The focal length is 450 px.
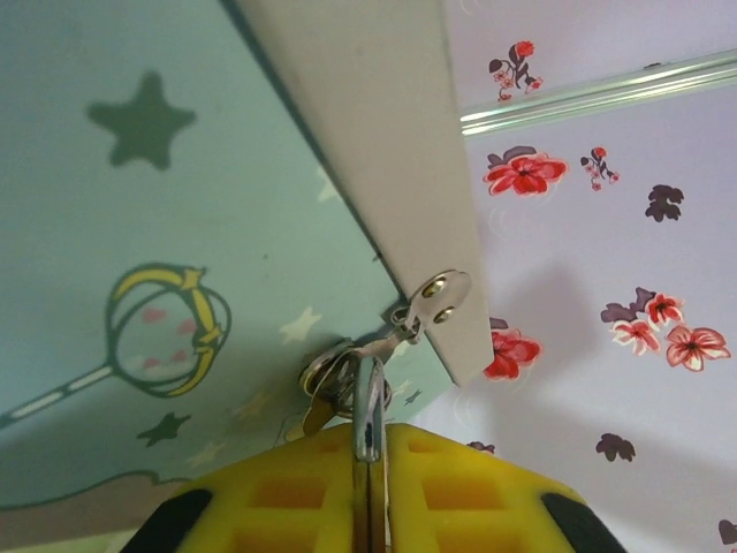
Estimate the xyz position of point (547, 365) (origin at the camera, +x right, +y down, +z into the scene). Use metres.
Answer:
(0.238, 0.119, 0.601)

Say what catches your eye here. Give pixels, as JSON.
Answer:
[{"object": "pale blue cartoon tin", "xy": [138, 230]}]

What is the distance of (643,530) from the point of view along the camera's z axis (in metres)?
0.519

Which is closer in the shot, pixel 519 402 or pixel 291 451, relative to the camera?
pixel 291 451

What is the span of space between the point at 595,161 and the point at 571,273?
17.9 cm

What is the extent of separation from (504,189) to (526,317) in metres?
0.201

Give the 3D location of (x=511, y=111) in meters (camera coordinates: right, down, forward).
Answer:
(0.225, -0.258, 0.706)

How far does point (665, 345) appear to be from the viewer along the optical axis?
571 mm

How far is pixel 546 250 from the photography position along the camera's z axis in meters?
0.648

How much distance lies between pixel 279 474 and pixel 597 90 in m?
0.767

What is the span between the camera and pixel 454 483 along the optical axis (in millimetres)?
70

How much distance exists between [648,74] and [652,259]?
0.277m

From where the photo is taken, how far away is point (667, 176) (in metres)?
0.632

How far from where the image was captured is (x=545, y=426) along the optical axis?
1.898ft

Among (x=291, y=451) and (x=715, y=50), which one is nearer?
(x=291, y=451)

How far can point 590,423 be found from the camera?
56.6cm

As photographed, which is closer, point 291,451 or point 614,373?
point 291,451

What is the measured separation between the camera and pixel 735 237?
586mm
